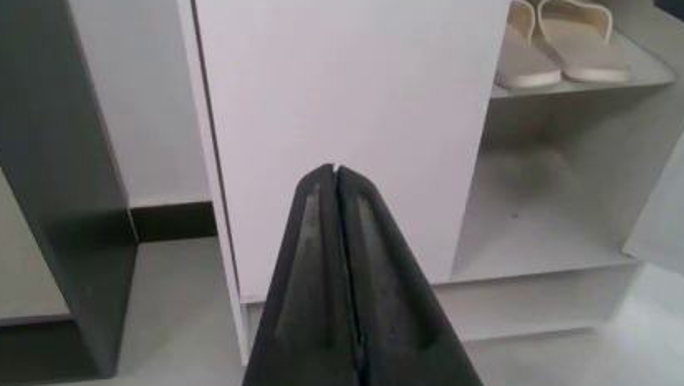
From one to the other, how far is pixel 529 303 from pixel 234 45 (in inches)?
17.07

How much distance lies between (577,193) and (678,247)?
4.66 inches

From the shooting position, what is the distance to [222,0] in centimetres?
32.1

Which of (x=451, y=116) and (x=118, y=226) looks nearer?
(x=451, y=116)

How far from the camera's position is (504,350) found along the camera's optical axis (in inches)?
23.20

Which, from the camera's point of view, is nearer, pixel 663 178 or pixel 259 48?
pixel 259 48

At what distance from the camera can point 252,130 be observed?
37.9cm

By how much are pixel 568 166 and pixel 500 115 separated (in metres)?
0.10

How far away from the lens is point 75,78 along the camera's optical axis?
0.51m

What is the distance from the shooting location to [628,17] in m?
0.53

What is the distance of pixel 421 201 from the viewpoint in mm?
445

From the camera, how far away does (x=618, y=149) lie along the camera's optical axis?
54.7 cm

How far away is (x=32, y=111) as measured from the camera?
1.347ft

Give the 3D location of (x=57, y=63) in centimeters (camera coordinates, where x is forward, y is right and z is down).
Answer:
(46.9, -25.8, -11.7)

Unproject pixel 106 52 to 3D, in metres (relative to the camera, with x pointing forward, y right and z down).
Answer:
(0.541, -0.243, -0.145)

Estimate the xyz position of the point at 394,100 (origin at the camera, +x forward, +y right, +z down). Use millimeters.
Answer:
(383, 36, -64)

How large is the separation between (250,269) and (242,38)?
8.10 inches

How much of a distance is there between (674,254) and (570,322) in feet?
0.42

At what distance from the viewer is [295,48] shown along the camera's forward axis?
1.139 ft

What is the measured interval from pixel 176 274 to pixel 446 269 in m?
0.33

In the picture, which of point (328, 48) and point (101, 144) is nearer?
point (328, 48)
